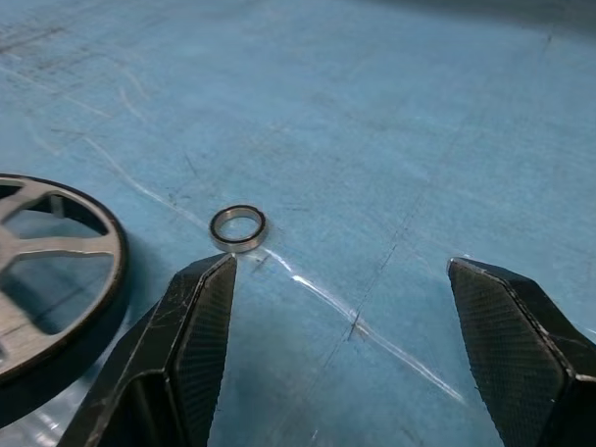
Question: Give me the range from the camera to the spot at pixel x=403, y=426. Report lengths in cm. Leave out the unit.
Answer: 9.4

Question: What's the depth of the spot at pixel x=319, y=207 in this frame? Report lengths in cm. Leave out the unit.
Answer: 15.1

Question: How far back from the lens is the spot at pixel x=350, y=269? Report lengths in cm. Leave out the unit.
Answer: 12.9

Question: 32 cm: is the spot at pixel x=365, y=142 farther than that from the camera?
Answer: no

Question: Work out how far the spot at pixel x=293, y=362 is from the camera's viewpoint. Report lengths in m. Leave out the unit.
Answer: 0.107

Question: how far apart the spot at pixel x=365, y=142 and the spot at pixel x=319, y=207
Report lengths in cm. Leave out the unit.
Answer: 4.9

